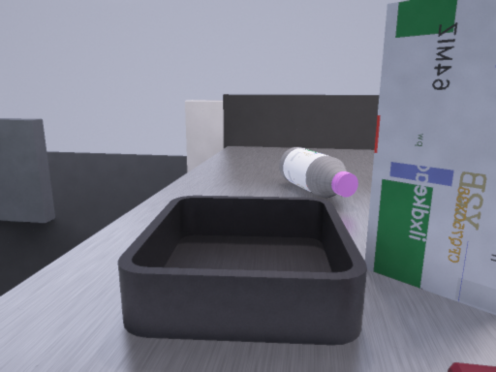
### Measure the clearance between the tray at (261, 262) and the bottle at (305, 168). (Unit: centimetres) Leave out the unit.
10.7

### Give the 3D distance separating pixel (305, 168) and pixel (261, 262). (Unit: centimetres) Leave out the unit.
22.5

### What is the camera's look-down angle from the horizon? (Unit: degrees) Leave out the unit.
14

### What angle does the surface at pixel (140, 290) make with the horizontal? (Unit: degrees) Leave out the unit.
90

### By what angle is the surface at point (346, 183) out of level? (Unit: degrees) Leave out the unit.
90

